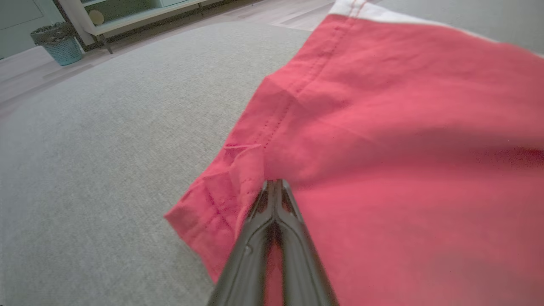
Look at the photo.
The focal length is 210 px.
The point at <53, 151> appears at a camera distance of 19.1 centimetres.
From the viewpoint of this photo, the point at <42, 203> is 15.5 centimetres away.
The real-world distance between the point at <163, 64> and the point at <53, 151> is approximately 16.1 centimetres.
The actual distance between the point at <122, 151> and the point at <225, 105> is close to 9.2 centimetres.
